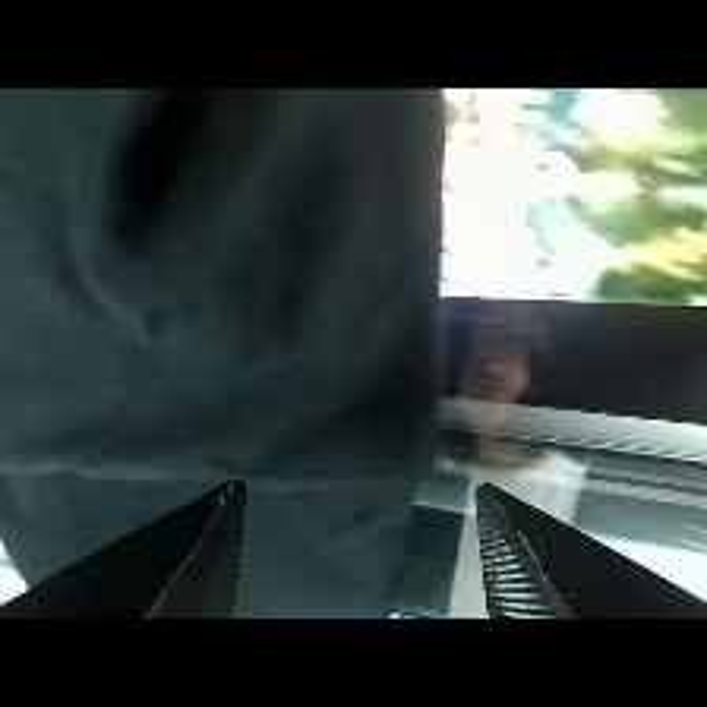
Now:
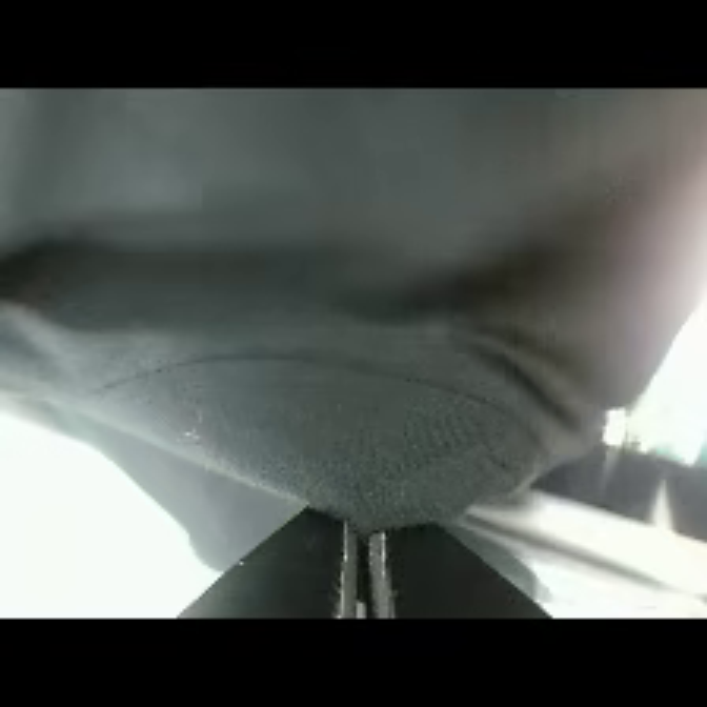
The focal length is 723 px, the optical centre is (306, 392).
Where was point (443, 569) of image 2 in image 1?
on the gripper
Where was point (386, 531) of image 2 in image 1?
on the gripper
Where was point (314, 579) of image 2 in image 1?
on the gripper
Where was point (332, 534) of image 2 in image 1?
on the gripper
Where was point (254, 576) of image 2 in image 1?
on the gripper
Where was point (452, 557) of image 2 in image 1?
on the gripper
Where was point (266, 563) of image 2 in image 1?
on the gripper
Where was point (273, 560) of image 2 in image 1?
on the gripper
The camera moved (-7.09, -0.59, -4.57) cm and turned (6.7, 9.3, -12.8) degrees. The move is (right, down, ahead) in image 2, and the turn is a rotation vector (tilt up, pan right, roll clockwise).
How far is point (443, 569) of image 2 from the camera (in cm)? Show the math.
Same point in image 1: it moves with the camera, so can't triangulate
Estimated depth: about 11.7 cm
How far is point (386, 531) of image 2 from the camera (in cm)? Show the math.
Same point in image 1: it moves with the camera, so can't triangulate
Estimated depth: about 13.7 cm
